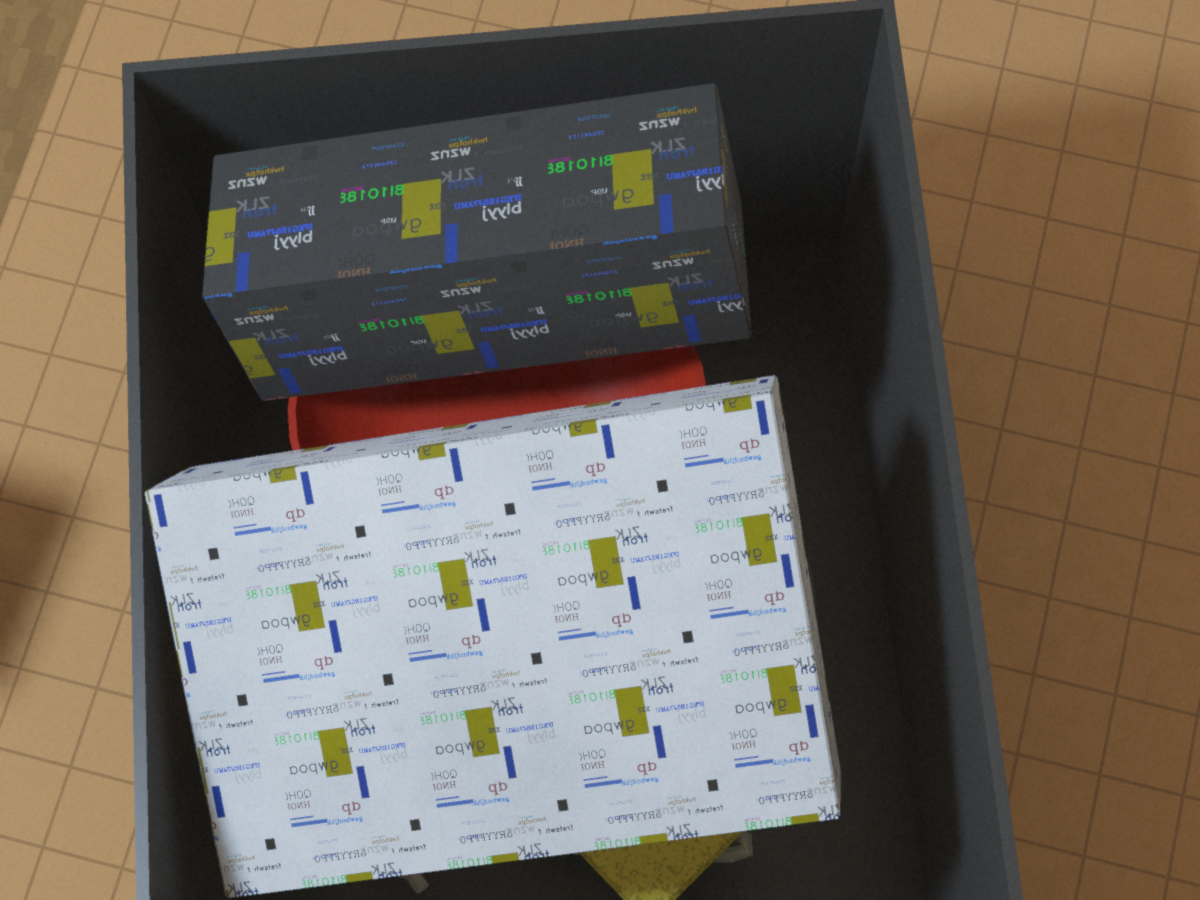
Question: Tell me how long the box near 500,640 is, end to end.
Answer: Roughly 22.7 centimeters

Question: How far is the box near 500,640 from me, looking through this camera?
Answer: Roughly 79.7 centimeters

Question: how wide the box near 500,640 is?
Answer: Roughly 15.7 centimeters

